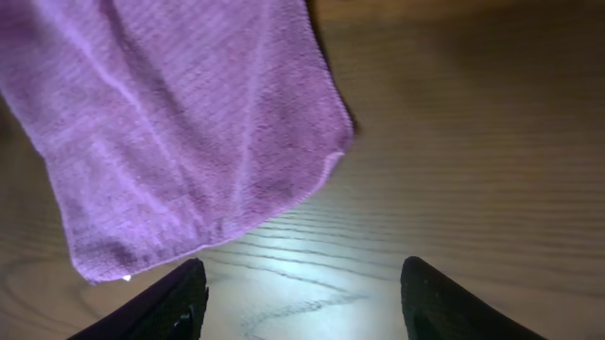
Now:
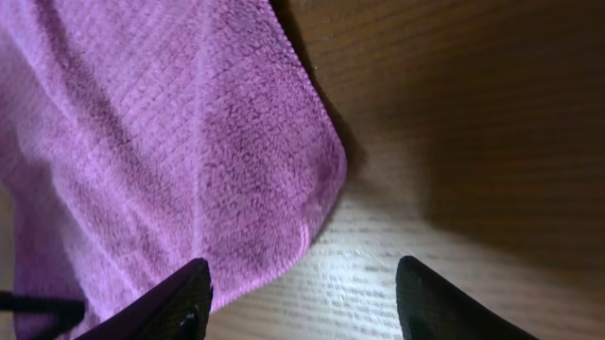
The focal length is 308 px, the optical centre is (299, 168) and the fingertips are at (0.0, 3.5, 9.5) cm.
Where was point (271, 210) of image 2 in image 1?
[297, 159]
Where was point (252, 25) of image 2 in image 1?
[300, 40]
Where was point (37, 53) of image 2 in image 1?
[96, 36]
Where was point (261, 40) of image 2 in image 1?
[305, 50]
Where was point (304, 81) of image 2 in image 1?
[327, 79]
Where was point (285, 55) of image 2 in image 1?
[317, 61]
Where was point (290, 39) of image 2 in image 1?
[322, 52]
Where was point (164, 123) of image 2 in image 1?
[216, 99]
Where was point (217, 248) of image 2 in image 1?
[261, 184]
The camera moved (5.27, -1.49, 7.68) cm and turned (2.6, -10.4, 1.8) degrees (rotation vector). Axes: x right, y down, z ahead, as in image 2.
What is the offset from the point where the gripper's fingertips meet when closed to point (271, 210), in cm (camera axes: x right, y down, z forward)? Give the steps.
In image 1: (297, 159)
Lens distortion: small
With the camera's turn undone = (297, 159) rotated by (-2.6, 10.4, -1.8) degrees = (353, 172)
Parallax in x = 353 − 271 = 82 px
Pixels from centre = 353 − 299 = 54 px
Depth = (focal length × move right − pixels from centre × move ahead) ÷ parallax = (308 × 5.27 − 54 × 7.68) ÷ 82 = (1623.16 − 414.72) ÷ 82 = 1208.44 ÷ 82 = 14.7 cm
Right of the camera = (x − centre x) × depth ÷ focal length = (271 − 299) × 14.7 ÷ 308 = -1.3 cm
Down from the camera = (y − centre y) × depth ÷ focal length = (210 − 168) × 14.7 ÷ 308 = 2.0 cm
Offset = (right, down, depth) − fingertips = (-1.3, 2.0, 14.7) − (0.0, 3.5, 9.5) = (-1.3, -1.5, 5.2) cm
Would closing now pinch that exact spot? no
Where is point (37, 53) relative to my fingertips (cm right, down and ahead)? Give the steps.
In image 1: (96, 36)
Lens distortion: small
With the camera's turn undone = (96, 36) rotated by (-2.6, 10.4, -1.8) degrees = (168, 68)
Parallax in x = 168 − 37 = 131 px
Pixels from centre = 168 − 299 = -131 px
Depth = (focal length × move right − pixels from centre × move ahead) ÷ parallax = (308 × 5.27 − (-131) × 7.68) ÷ 131 = (1623.16 − (-1006.08)) ÷ 131 = 2629.24 ÷ 131 = 20.1 cm
Right of the camera ≈ -17.4 cm
Down from the camera ≈ -7.6 cm
Offset = (right, down, depth) − fingertips = (-17.4, -7.6, 20.1) − (0.0, 3.5, 9.5) = (-17.4, -11.1, 10.6) cm
Would closing now pinch that exact spot? no
